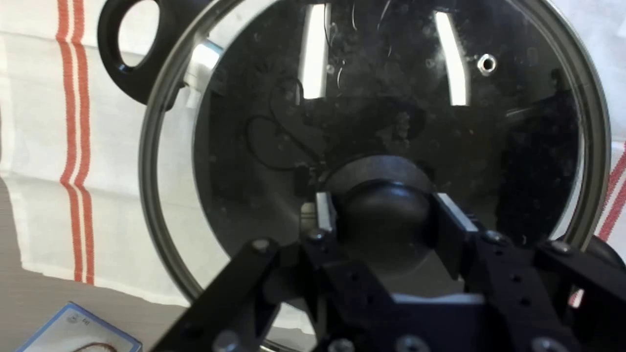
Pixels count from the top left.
Input: What's the length of the vector from the lid near column 391, row 122 to the surface at column 83, row 169 (cm)? A rough figure will do. Digits only.
Output: 36
Input: What is the depth value of the lid near column 391, row 122 (cm)? A rough figure will do. Digits only.
Output: 20
Input: which one closer to camera, the surface at column 23, row 284 or the surface at column 368, row 279?
Output: surface at column 368, row 279
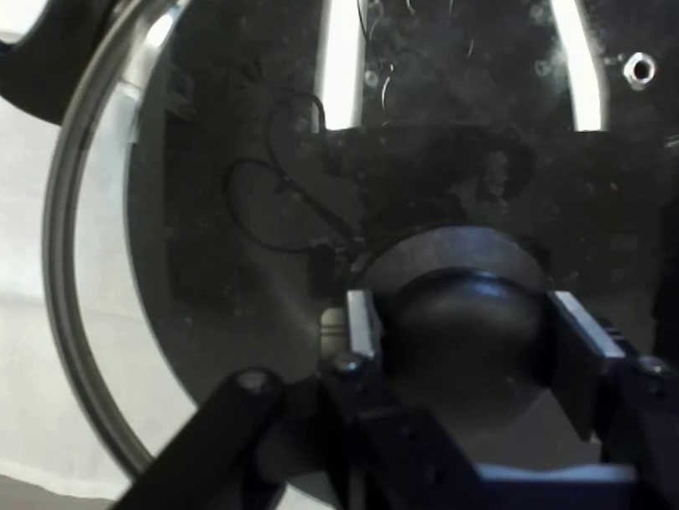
Input: What's the length of the vector from the black knob near column 463, row 317 to the surface at column 493, row 297 (cm)? A rough figure will do. Digits only.
Output: 1
Input: What is the depth value of the black knob near column 463, row 317 (cm)? A rough figure will do. Digits only.
Output: 15
Input: which one closer to camera, the surface at column 493, row 48 or the surface at column 483, row 262?
Output: surface at column 483, row 262
